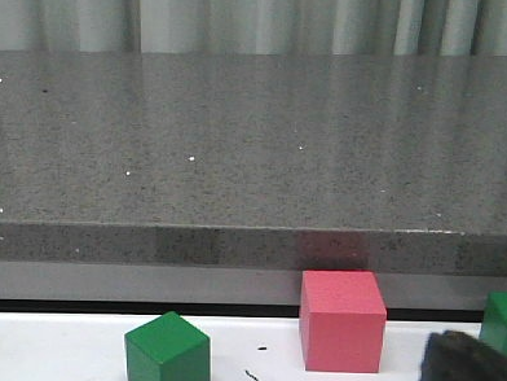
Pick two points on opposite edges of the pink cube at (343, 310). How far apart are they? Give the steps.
True size ≈ 8.2 cm
Edge pixels: (343, 271), (343, 371)
Apparent size = 371 − 271 = 100 px
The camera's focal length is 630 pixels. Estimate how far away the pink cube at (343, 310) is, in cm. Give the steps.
Depth = focal length × true size / apparent size = 630 × 8.2 / 100 = 51.7 cm
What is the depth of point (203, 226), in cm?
54.8
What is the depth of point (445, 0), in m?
1.07
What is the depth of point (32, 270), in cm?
58.0
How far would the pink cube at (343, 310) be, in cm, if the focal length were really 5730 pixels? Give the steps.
Depth = focal length × true size / apparent size = 5730 × 8.2 / 100 = 469.9 cm
